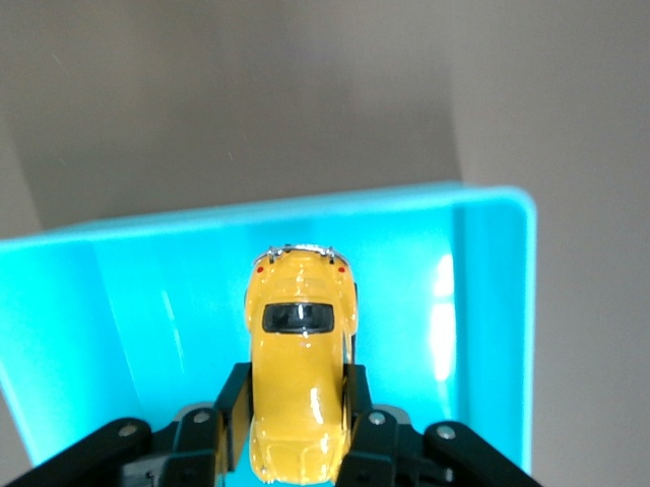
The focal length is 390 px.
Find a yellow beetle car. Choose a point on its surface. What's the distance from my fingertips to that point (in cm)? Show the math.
Where the fingertips would meet: pixel (301, 388), depth ≈ 16.4 cm
Yellow beetle car: pixel (300, 380), depth ≈ 13.9 cm
Ahead = object depth - fingertip depth = 13.9 - 16.4 = -2.5 cm
Right of the fingertips ≈ 0.1 cm
Down from the fingertips ≈ -1.2 cm
Straight-line distance = √(ahead² + right² + down²) = √((-2.5)² + 0.1² + (-1.2)²) = 2.8 cm
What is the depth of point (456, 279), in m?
0.301
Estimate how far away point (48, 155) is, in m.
0.302
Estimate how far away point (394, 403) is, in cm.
33.9
